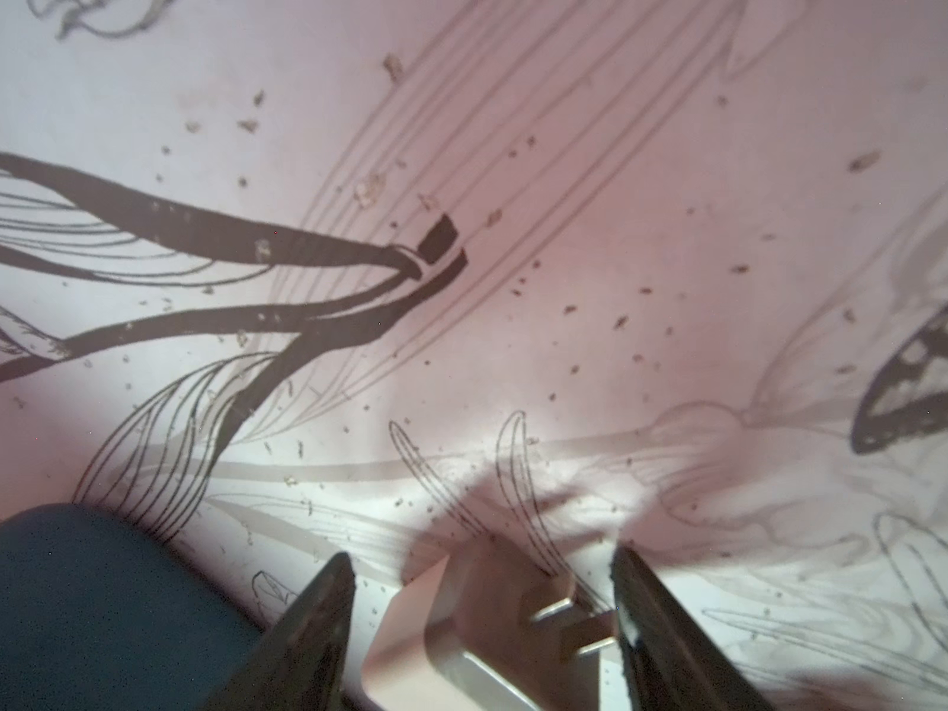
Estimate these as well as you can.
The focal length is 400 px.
How far do the arm's fingertips sit from the pink plug seen at (479, 621)?
Answer:
0.9 centimetres
